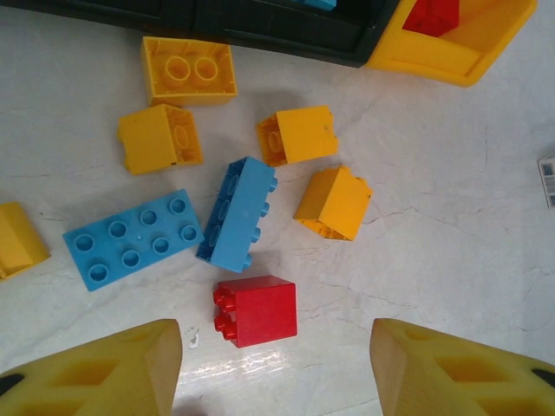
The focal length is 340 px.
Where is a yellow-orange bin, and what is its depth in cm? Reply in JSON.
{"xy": [451, 61], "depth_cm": 26.1}
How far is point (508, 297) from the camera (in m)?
0.354
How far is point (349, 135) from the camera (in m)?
0.264
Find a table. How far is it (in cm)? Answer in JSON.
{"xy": [451, 260], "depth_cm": 31.4}
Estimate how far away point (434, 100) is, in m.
0.309
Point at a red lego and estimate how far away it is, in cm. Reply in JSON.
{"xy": [255, 310], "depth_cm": 19.2}
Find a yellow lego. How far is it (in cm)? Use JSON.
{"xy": [17, 238], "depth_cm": 15.4}
